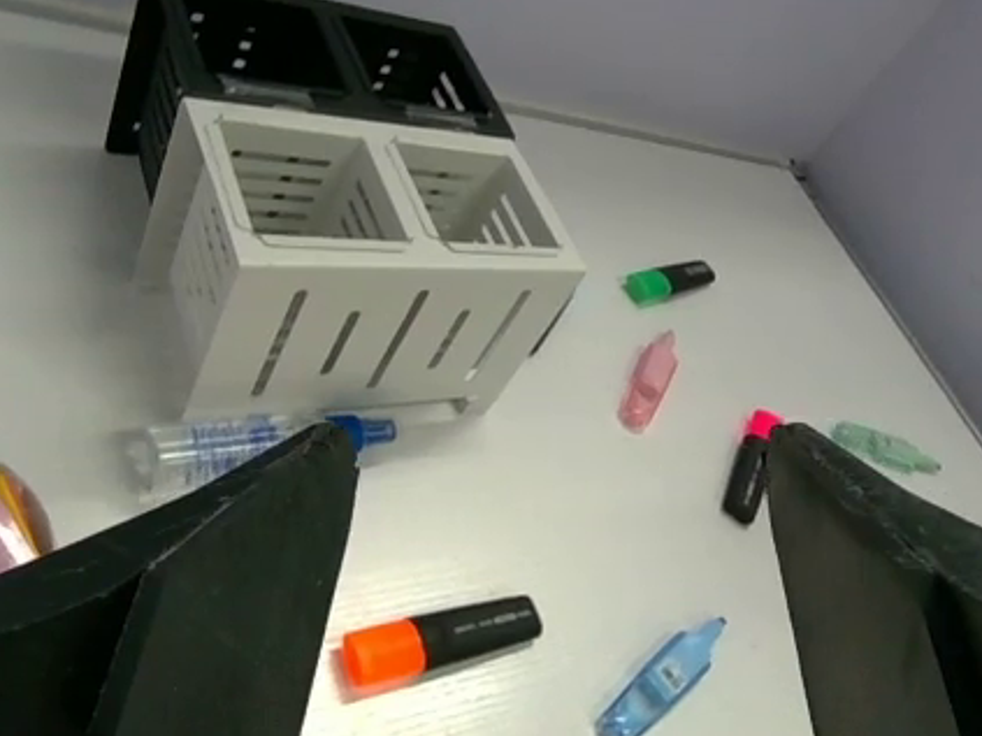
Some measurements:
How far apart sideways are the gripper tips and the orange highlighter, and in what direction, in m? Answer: Left 0.066 metres
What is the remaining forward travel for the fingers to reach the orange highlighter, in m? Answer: About 0.079 metres
